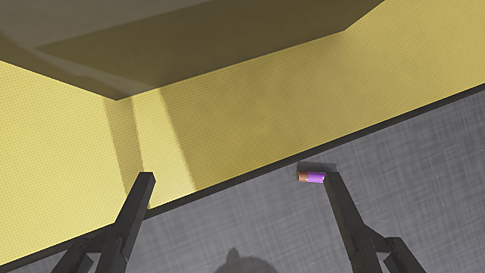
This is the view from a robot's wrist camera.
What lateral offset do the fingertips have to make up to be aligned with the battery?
Right: 70 mm
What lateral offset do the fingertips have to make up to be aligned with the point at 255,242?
Right: 15 mm
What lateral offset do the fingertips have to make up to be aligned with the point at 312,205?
Right: 76 mm
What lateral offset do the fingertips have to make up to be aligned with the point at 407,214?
Right: 187 mm
